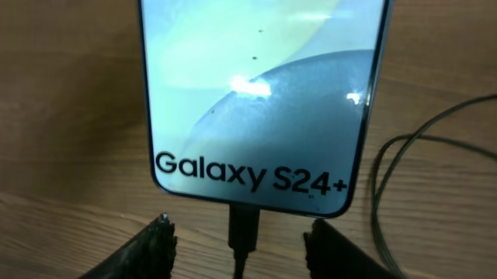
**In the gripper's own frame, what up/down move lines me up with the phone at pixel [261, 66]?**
up 6.0 centimeters

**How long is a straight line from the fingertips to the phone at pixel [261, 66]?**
6.0 centimeters

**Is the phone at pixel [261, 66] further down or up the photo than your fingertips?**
up

